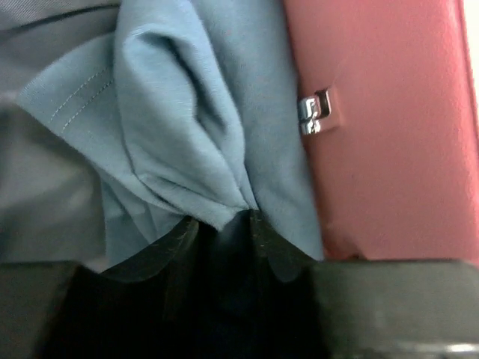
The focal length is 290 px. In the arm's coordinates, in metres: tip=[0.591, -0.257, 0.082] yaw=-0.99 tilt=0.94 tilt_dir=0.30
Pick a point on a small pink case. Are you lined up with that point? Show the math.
Small pink case: pixel (389, 149)
Spot straight below the gripper: (229, 216)
Error right in the picture ≈ 0.034 m
Error up in the picture ≈ 0.027 m
Picture right, in the arm's axes = (cos(yaw), sin(yaw)) = (cos(-0.99), sin(-0.99)) = (0.549, -0.836)
Picture up, in the arm's axes = (-sin(yaw), cos(yaw)) = (0.836, 0.549)
Move = error right * picture right + error up * picture up = 0.034 * (0.549, -0.836) + 0.027 * (0.836, 0.549) = (0.041, -0.014) m
Target = tip + move = (0.591, -0.257) + (0.041, -0.014) = (0.632, -0.271) m
Distance to move = sqrt(0.041^2 + (-0.014)^2) = 0.043 m
Lined up (within 0.02 m)? 0.043 >= 0.02, so no
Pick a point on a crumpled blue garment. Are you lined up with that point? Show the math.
Crumpled blue garment: pixel (187, 112)
Spot straight below the gripper: (229, 216)
Error right in the picture ≈ -0.028 m
Error up in the picture ≈ 0.041 m
Picture right, in the arm's axes = (cos(yaw), sin(yaw)) = (cos(-0.99), sin(-0.99)) = (0.549, -0.836)
Picture up, in the arm's axes = (-sin(yaw), cos(yaw)) = (0.836, 0.549)
Move = error right * picture right + error up * picture up = -0.028 * (0.549, -0.836) + 0.041 * (0.836, 0.549) = (0.019, 0.046) m
Target = tip + move = (0.591, -0.257) + (0.019, 0.046) = (0.610, -0.211) m
Distance to move = sqrt(0.019^2 + 0.046^2) = 0.050 m
Lined up (within 0.02 m)? 0.050 >= 0.02, so no
